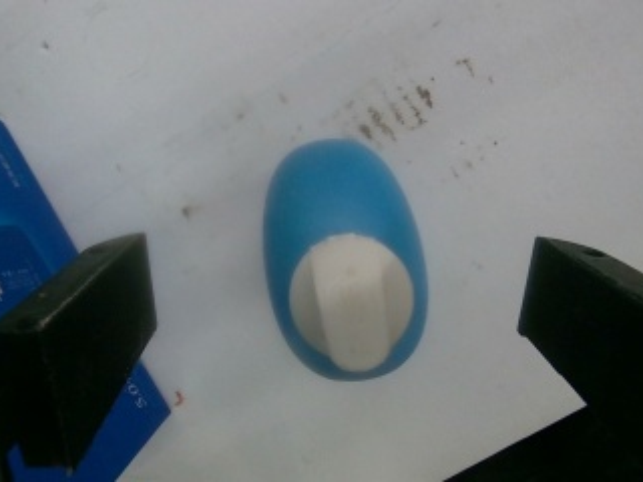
Question: gripper aperture needed for the white cap in inches? Reply in plain English.
Answer: Around 1.2in across.

